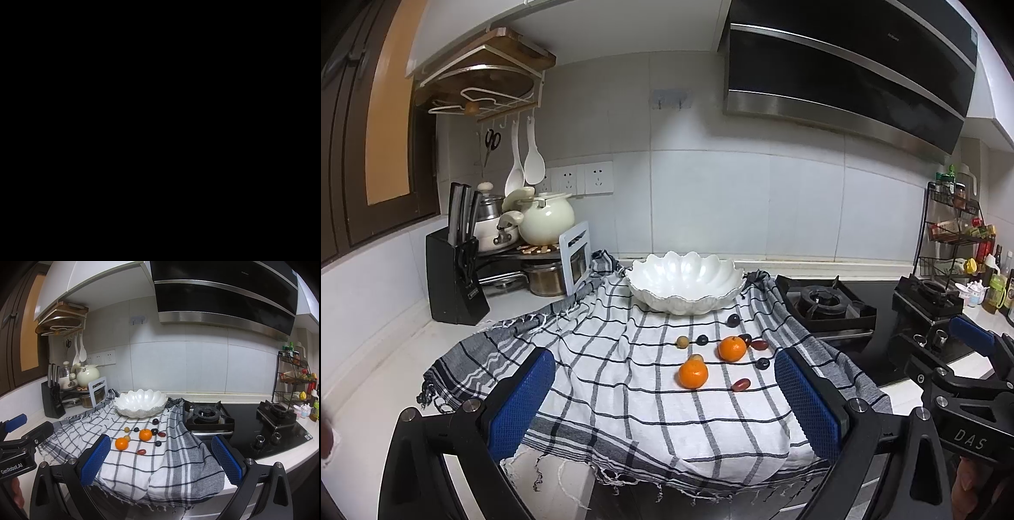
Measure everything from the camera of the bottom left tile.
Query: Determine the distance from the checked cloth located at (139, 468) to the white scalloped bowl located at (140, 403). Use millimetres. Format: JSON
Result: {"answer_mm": 442}
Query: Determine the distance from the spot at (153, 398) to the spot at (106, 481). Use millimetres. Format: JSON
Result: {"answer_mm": 531}
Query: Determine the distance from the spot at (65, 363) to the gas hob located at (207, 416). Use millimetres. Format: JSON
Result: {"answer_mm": 920}
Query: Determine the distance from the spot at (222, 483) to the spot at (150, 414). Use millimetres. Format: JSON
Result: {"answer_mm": 402}
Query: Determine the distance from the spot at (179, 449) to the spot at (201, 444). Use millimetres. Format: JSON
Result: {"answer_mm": 70}
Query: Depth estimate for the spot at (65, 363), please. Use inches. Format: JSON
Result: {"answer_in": 24.8}
